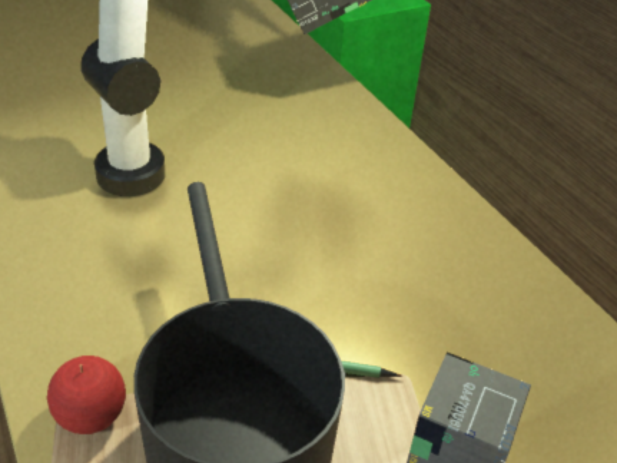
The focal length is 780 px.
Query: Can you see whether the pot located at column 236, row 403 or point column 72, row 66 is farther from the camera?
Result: point column 72, row 66
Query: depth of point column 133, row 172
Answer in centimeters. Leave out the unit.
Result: 109.1
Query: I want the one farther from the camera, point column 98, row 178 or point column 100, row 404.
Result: point column 98, row 178
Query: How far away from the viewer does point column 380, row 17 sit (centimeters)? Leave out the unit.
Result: 223.6
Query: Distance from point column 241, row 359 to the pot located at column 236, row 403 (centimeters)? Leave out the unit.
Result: 5.0
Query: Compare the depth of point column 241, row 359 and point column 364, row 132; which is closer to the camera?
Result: point column 241, row 359
